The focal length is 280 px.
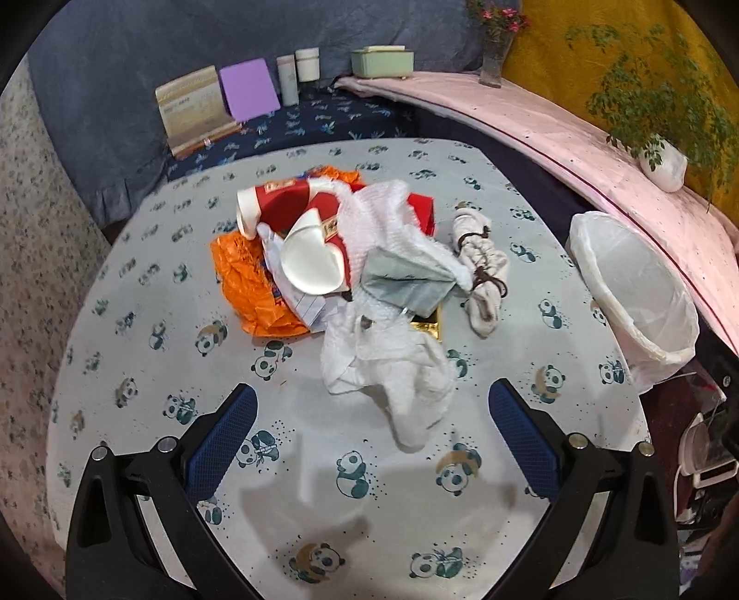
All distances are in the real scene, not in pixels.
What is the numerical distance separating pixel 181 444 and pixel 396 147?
1.612ft

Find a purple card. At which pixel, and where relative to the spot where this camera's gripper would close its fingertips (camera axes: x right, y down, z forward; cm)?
[249,88], offset (-39.0, -71.8, 53.7)

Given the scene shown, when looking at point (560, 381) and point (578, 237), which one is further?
point (578, 237)

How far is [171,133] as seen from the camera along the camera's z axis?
601mm

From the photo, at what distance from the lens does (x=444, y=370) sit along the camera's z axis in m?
0.177

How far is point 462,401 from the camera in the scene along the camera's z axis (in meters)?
0.190

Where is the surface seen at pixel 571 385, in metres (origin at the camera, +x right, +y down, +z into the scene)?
(0.168, 0.072, 0.187)

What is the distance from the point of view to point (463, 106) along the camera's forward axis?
503 millimetres

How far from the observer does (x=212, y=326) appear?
0.234 m

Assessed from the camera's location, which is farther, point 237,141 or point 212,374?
point 237,141

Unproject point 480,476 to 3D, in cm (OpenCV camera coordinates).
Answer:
(7.4, 12.0, 15.5)

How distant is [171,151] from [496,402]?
2.834 ft

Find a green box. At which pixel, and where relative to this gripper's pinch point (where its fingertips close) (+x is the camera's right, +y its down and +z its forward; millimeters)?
[384, 60], offset (44, -804, 542)

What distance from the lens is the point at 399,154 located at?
0.417m

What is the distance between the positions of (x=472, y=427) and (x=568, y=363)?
10.8 centimetres

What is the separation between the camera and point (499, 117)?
0.464 meters

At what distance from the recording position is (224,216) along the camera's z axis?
13.26 inches

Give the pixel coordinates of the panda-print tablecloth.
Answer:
(138, 286)

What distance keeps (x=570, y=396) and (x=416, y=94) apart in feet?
2.400

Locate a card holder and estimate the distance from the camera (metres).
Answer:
[194,111], 0.605 metres

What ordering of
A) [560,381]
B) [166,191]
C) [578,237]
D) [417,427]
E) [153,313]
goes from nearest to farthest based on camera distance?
[417,427], [560,381], [153,313], [578,237], [166,191]
